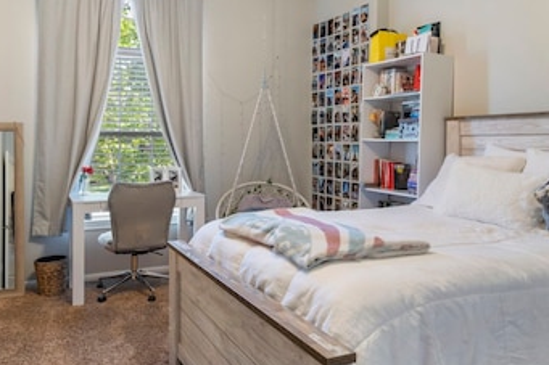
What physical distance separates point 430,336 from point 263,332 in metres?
0.48

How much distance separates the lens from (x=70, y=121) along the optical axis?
349cm

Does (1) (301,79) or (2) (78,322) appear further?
(1) (301,79)

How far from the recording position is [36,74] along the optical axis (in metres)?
3.40

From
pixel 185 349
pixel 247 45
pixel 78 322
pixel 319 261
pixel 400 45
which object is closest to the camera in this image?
pixel 319 261

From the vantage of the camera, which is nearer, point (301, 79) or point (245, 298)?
point (245, 298)

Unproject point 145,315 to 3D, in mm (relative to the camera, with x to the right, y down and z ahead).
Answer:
(-839, 852, 3041)

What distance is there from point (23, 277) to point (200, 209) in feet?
4.55

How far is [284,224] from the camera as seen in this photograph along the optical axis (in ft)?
5.94

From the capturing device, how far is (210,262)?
2.01m

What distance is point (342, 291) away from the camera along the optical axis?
134cm

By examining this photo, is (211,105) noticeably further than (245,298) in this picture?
Yes

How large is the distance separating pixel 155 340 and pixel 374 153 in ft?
6.88

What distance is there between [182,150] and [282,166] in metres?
1.01

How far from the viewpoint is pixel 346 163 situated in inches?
159

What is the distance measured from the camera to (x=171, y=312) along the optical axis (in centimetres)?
231

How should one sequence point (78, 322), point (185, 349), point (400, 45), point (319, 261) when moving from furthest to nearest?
point (400, 45), point (78, 322), point (185, 349), point (319, 261)

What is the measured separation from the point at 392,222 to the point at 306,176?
7.26 ft

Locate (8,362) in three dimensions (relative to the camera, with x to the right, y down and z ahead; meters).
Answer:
(-1.36, 0.91, 2.37)

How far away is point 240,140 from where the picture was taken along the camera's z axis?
423 centimetres

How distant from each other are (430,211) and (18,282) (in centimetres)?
288

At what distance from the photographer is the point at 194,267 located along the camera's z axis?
2.07m

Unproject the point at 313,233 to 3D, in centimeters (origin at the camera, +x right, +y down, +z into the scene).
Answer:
(12, 17, 162)
